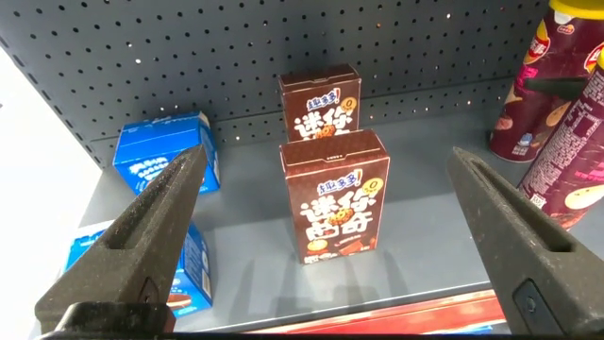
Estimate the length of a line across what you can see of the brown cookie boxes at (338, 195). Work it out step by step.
Real size ~ 9.6 cm
Edge pixels: (290, 204), (385, 187)
Size in pixels = sqrt((385 - 290)**2 + (204 - 187)**2) = 97 px
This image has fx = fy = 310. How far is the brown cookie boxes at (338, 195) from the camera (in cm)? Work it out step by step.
Depth = focal length * real size / size in pixels = 310 * 9.6 / 97 = 30.7 cm
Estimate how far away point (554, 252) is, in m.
0.076
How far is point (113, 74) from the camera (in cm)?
42.7
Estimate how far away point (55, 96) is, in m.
0.438
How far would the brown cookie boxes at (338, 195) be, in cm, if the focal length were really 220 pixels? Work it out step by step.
Depth = focal length * real size / size in pixels = 220 * 9.6 / 97 = 21.8 cm
